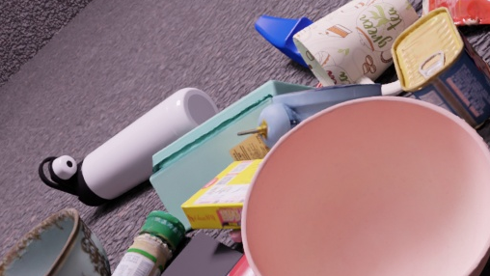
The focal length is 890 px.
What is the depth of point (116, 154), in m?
1.017
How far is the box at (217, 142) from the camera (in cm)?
83.7
